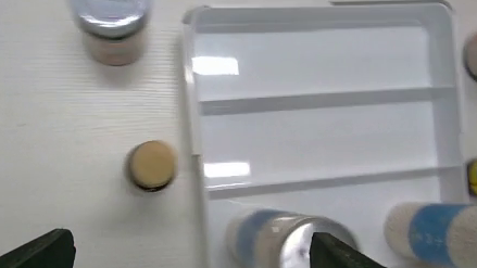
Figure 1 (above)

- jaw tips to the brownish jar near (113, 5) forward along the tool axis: 8.7 inches
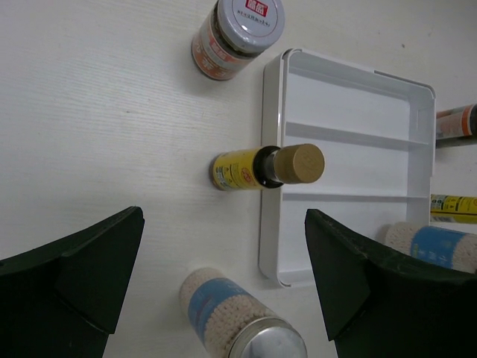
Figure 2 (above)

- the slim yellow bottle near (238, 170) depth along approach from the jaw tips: 3.7 inches
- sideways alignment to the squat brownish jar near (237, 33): Right by 0.3 inches
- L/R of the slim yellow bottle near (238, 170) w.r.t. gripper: Right
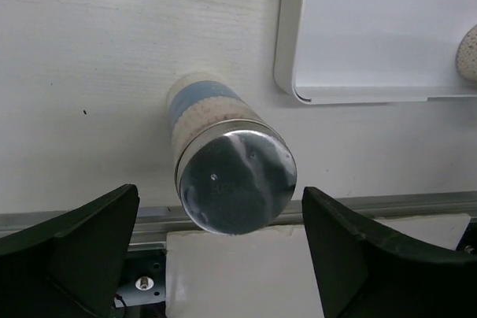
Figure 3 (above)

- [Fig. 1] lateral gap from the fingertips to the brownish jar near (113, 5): Left by 2.5 inches
